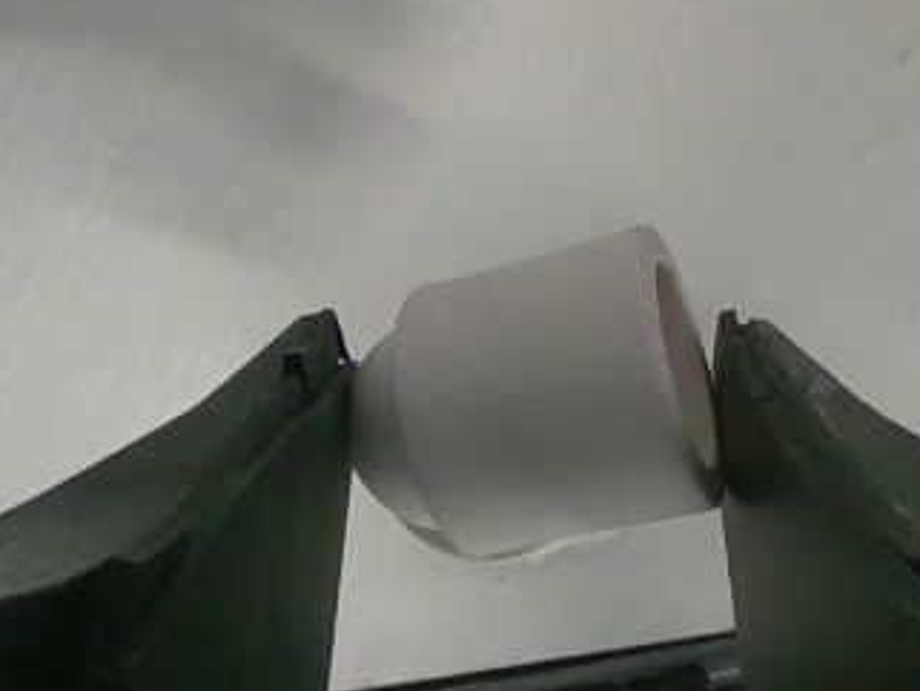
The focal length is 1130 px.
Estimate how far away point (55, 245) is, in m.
0.174
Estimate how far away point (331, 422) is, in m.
0.119
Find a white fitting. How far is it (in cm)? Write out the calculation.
Position in the image: (534, 408)
Opposite edges: (498, 268), (559, 540)
Span in pixels = sqrt((559 - 498)^2 + (540 - 268)^2) = 279 px
Actual span ≈ 3.3 cm
Depth = focal length * actual span / span in pixels = 1130 * 3.3 / 279 = 13.4 cm
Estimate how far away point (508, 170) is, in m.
0.230
